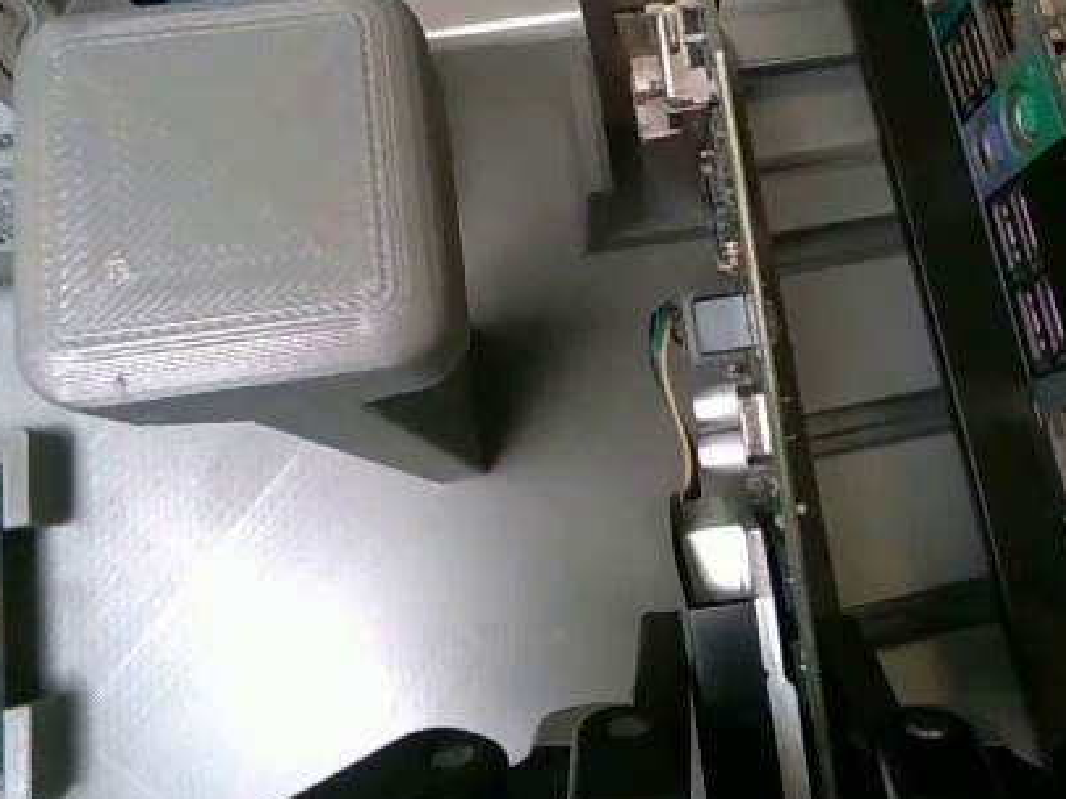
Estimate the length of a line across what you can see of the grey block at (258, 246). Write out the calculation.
Actual size ≈ 3.1 cm
Endpoints: (14, 271), (458, 227)
Size in pixels = √((458 - 14)² + (271 - 227)²) = 446 px
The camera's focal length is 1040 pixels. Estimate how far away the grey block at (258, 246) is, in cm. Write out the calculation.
Depth = focal length · actual size / size in pixels = 1040 · 3.1 / 446 = 7.2 cm
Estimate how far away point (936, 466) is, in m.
0.217
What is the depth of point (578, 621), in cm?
20.0
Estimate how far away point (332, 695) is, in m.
0.192
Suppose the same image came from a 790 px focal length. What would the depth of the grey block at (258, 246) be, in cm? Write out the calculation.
Depth = focal length · actual size / size in pixels = 790 · 3.1 / 446 = 5.5 cm
